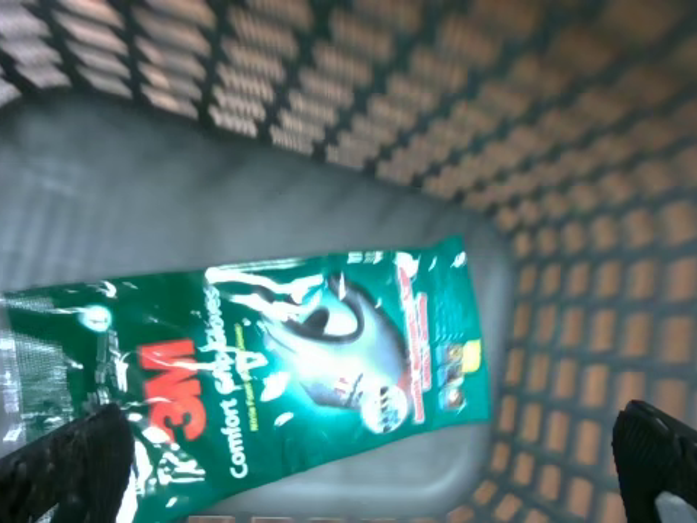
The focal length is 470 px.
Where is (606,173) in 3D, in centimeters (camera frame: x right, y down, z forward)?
(14.8, -5.0, 26.0)

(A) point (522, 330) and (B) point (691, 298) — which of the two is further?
(A) point (522, 330)

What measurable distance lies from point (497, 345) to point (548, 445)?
0.264ft

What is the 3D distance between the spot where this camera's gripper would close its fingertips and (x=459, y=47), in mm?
156

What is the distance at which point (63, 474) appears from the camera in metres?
0.074

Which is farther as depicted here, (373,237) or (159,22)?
(373,237)

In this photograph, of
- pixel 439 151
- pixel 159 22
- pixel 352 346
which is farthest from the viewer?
pixel 352 346

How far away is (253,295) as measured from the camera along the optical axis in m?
0.295

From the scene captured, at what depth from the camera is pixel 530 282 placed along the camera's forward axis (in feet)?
1.137

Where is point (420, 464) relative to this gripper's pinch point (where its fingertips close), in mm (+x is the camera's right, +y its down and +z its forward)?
(47, 111, 238)

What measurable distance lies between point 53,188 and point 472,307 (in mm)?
277

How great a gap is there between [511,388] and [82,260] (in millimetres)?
298

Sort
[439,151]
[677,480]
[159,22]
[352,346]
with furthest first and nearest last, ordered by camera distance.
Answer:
[352,346] → [439,151] → [159,22] → [677,480]

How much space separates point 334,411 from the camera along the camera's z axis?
305 mm

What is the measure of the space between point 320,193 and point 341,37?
0.449 feet

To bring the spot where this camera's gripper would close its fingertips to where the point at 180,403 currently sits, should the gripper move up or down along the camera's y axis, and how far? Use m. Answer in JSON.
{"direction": "down", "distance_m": 0.047}

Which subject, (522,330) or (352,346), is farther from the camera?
(522,330)

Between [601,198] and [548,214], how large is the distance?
0.043 metres

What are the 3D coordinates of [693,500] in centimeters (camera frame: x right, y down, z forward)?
(5.0, 3.5, 6.5)

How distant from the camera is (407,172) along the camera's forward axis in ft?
1.020

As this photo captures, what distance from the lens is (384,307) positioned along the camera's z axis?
0.321 metres

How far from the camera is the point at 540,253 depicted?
13.31 inches

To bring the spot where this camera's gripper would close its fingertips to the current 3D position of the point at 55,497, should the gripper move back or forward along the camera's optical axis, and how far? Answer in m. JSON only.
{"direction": "back", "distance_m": 0.022}

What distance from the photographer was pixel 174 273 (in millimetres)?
284

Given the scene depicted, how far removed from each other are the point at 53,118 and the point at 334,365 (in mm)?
218

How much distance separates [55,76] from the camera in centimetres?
25.1

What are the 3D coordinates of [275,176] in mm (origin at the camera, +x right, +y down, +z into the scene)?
(-48, -56, 313)
